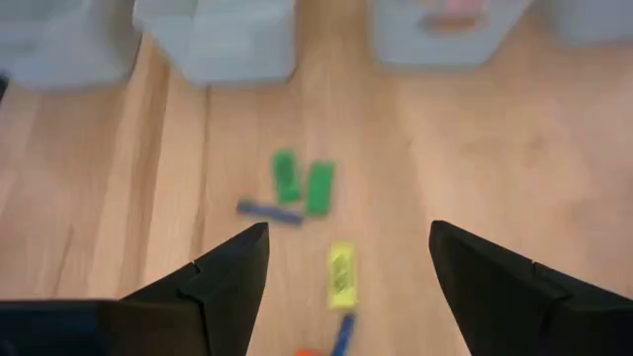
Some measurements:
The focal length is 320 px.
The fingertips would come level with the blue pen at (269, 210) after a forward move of 15 cm.
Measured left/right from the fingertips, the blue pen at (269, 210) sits 5 cm to the left.
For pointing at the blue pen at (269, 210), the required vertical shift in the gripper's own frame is down.
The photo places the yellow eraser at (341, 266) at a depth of 25 cm.
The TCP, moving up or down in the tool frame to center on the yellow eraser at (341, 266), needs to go 9 cm down.
